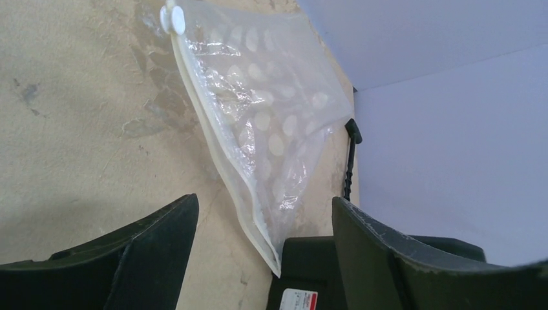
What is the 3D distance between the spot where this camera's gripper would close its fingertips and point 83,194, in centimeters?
11.1

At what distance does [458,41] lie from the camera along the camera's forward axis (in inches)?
23.85

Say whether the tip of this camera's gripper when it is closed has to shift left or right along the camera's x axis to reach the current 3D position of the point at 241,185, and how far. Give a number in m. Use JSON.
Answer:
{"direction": "left", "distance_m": 0.023}

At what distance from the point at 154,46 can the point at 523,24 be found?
2.301 feet

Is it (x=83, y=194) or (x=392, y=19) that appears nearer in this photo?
(x=83, y=194)

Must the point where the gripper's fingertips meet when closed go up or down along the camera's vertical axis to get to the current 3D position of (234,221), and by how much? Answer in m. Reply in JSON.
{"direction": "down", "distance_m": 0.040}

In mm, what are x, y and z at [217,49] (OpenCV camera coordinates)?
(-63, -111, 289)

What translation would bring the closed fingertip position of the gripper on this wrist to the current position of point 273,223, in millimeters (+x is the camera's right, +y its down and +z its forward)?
(2, 52, 172)

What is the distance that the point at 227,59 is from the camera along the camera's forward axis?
0.30m

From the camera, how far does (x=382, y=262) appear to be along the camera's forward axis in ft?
0.26

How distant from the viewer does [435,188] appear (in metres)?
0.65

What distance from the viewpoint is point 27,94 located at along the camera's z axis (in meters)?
0.15

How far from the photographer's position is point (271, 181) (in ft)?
1.11

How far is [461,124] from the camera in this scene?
2.143 feet

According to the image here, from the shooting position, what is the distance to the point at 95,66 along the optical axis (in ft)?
0.60

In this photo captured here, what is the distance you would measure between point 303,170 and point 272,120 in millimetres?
100

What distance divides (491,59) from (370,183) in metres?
0.41

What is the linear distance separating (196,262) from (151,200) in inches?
2.65

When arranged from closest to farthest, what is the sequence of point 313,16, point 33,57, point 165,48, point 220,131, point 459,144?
point 33,57 < point 220,131 < point 165,48 < point 313,16 < point 459,144

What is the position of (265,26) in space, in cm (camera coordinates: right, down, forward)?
(-1.7, -17.9, 38.4)

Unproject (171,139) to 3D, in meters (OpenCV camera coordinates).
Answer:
(-0.086, -0.014, 0.226)

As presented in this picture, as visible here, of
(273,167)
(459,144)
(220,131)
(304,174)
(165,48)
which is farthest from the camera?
(459,144)

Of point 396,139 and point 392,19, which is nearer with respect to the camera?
point 392,19

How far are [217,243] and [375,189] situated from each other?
555mm

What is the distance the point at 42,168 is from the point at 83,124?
3.4 centimetres

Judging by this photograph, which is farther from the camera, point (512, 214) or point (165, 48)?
point (512, 214)

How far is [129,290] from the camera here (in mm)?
80
